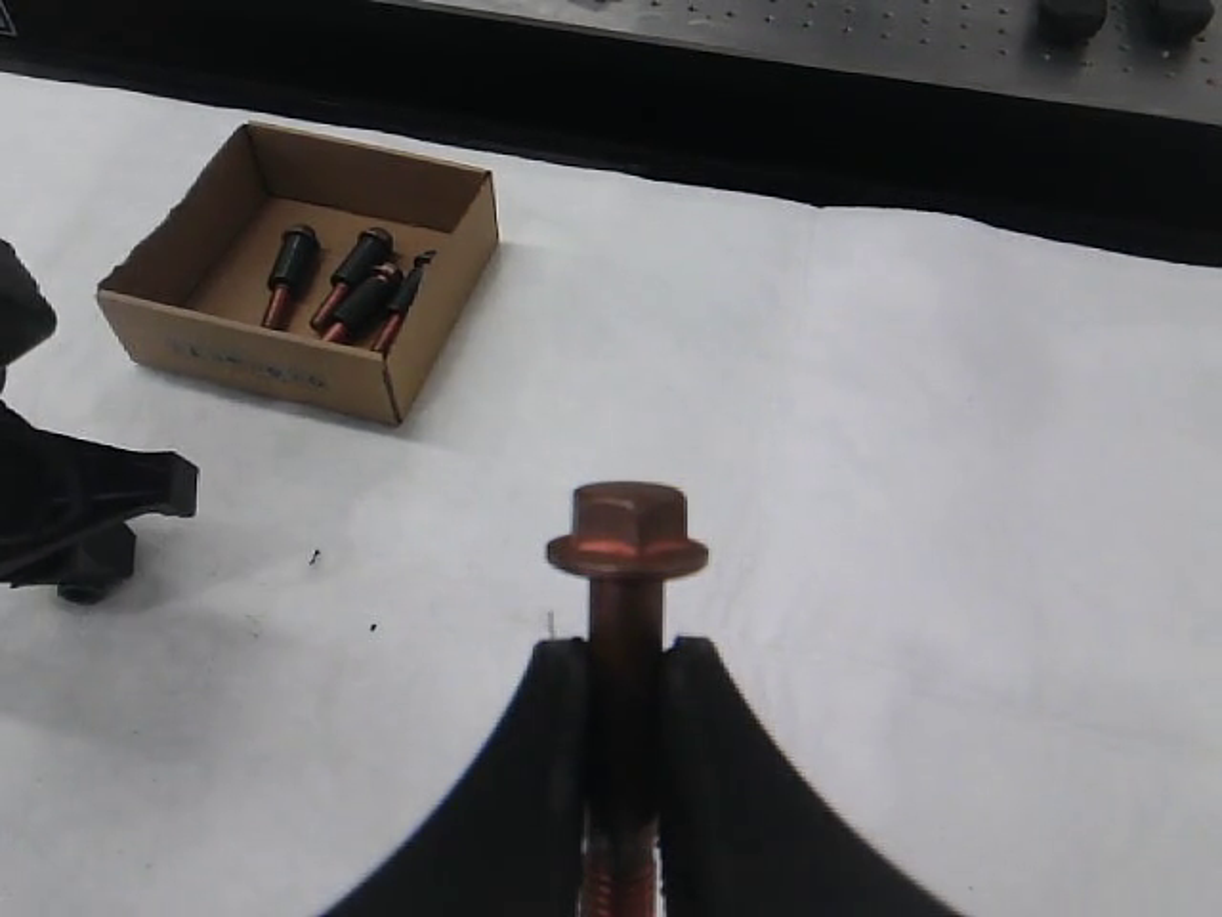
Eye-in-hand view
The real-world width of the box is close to 16 centimetres.
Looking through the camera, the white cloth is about 48 centimetres away.
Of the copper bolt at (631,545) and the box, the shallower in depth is the copper bolt.
